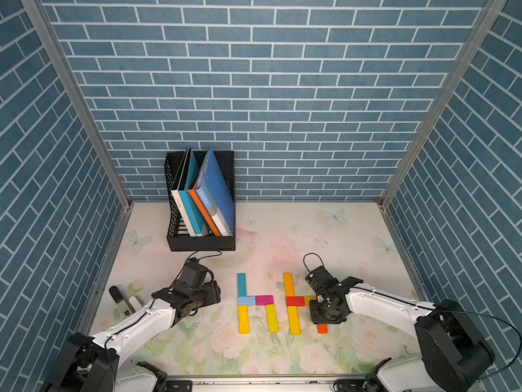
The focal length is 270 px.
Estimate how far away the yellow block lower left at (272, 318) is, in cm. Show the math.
True size ≈ 9.4 cm
Edge pixels: (270, 303), (273, 333)
Apparent size = √((273 − 270)² + (333 − 303)²) = 30 px
Distance from the camera = focal length × true size / apparent size = 270 × 9.4 / 30 = 84.6 cm
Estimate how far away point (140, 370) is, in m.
0.637
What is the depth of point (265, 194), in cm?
125.4
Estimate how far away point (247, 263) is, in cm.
103.8
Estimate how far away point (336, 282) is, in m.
0.732
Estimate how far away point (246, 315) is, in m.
0.898
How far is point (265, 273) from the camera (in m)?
1.007
